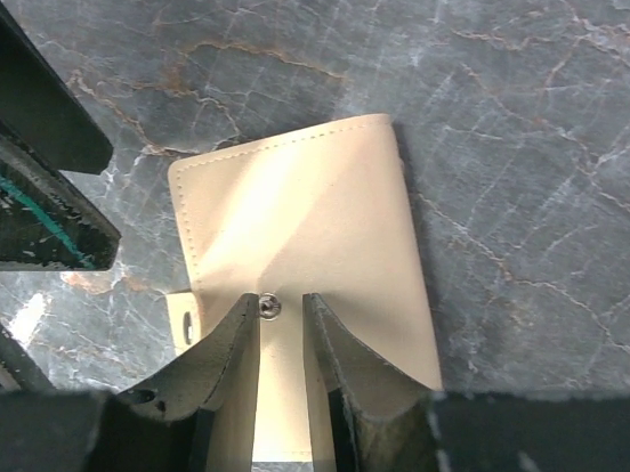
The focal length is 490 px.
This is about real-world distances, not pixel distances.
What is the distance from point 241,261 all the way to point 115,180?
73 millimetres

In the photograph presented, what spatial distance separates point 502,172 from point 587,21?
0.048 m

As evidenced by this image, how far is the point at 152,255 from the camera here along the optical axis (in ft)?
0.622

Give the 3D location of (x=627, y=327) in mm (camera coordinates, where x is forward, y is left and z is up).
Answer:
(145, -89, -26)

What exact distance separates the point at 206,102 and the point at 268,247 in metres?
0.065

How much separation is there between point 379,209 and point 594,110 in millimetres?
68

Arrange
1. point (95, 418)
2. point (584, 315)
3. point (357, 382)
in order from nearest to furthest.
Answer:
point (95, 418) → point (357, 382) → point (584, 315)

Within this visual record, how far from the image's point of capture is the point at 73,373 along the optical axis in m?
0.202

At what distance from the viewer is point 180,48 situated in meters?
0.184

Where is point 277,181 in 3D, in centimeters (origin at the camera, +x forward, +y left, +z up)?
(15.4, 1.2, 1.7)

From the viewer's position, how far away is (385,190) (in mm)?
148

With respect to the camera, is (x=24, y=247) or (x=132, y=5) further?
(x=132, y=5)

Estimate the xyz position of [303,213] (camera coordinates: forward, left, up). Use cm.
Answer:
(15.2, 0.4, 0.7)

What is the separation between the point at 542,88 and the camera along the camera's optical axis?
0.150 meters

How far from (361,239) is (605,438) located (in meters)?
0.116

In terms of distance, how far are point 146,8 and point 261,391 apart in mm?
150

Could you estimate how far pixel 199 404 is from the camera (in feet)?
0.222

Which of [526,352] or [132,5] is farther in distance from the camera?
[132,5]

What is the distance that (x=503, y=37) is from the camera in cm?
15.3

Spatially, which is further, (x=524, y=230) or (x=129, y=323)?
(x=129, y=323)

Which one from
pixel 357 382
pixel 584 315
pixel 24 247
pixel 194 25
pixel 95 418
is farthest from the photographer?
pixel 194 25

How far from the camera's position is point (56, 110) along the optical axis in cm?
15.3

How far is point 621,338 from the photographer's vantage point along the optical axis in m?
0.146
